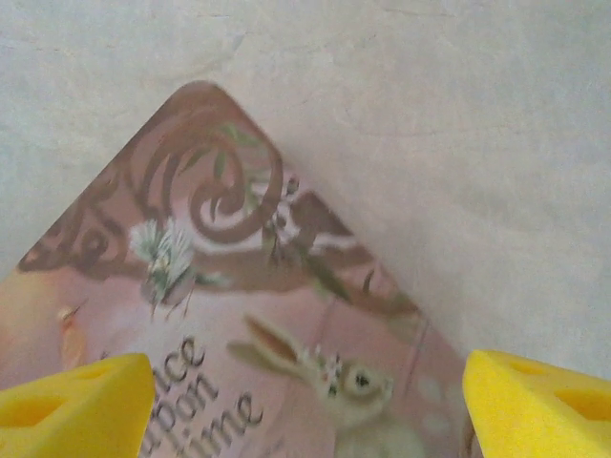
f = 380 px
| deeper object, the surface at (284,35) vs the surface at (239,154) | The surface at (284,35). |
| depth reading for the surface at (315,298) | 5 inches. |
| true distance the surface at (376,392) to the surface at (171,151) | 4 inches. |
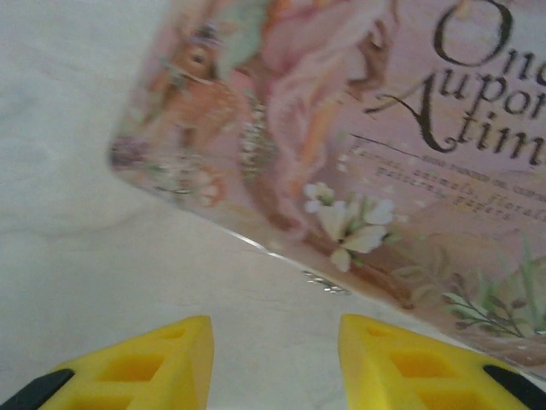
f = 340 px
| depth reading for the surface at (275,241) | 6 inches. |
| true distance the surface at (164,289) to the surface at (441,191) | 8 inches. |
